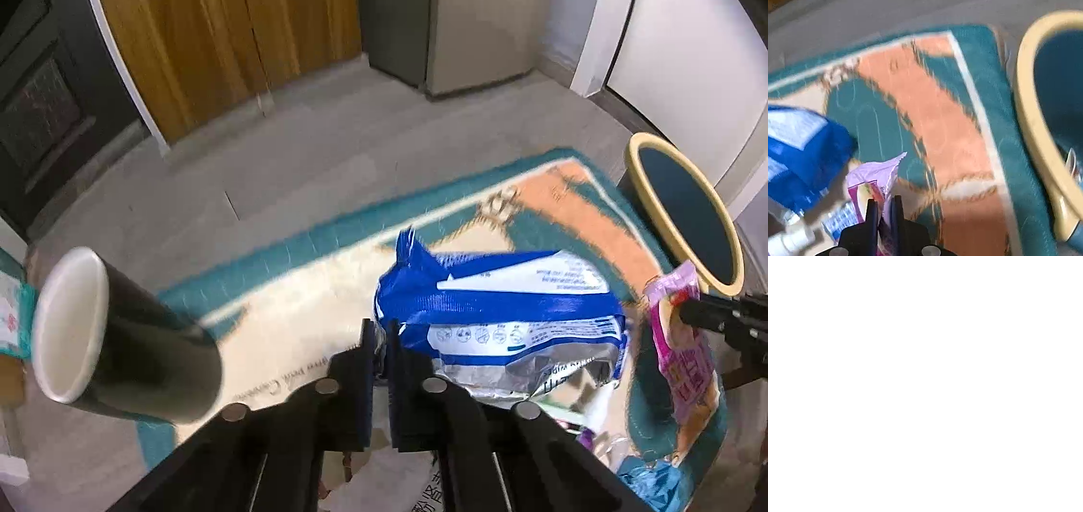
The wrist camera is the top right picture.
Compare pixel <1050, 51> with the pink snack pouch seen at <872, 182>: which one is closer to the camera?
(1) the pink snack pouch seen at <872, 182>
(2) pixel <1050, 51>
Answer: 1
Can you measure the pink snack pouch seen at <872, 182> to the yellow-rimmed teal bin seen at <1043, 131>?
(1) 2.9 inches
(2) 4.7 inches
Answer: 2
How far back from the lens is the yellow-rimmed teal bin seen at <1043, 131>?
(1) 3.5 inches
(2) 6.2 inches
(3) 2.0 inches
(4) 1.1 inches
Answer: 2
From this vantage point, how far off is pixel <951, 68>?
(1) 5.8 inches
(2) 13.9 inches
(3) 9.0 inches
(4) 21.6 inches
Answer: 3
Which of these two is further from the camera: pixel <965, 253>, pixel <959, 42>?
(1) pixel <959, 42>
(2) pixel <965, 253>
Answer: 1
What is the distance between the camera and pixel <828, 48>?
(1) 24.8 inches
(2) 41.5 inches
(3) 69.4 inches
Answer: 1
